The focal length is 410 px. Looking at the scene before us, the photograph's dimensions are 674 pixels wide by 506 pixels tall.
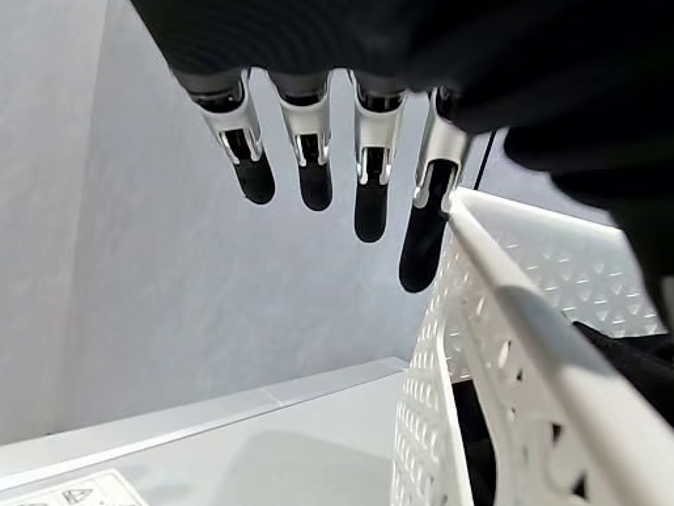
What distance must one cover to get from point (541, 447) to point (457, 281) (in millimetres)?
76

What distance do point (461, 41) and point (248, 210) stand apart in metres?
0.700

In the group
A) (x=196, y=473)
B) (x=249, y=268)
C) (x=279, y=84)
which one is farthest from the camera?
(x=249, y=268)

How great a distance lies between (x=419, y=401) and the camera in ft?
0.602

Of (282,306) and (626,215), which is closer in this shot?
(626,215)

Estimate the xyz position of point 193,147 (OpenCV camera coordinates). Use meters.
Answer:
(-0.281, -0.204, 0.858)

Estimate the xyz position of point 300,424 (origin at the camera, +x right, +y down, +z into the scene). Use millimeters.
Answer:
(-28, 132, 307)

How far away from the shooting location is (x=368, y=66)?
0.221 feet

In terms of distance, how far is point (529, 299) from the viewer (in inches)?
3.17

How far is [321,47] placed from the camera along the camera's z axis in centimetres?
6.5

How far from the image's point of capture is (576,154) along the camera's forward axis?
0.202 feet

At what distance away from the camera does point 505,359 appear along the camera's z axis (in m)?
0.076

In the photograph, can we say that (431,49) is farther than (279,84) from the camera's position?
No

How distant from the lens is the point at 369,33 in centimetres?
5.9

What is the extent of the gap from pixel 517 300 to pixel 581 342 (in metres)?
0.016

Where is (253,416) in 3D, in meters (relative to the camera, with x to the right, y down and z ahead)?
(-0.062, 0.122, 0.298)

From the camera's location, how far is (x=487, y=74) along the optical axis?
0.062 meters

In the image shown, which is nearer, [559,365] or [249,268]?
[559,365]

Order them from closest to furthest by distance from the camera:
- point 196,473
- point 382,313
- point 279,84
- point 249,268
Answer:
point 279,84 → point 196,473 → point 382,313 → point 249,268

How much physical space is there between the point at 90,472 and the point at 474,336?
20.3 centimetres

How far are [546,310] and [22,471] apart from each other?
9.16 inches

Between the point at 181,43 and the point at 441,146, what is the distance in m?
0.072

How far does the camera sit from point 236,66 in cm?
7.1
